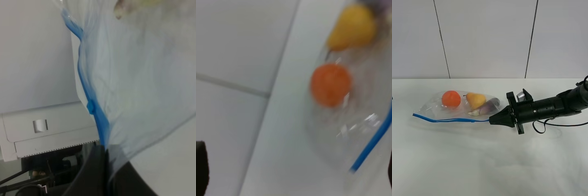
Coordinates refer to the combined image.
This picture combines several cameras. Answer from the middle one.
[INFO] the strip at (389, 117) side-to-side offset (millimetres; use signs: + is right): +154
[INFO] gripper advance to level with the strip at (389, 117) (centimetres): 25.7
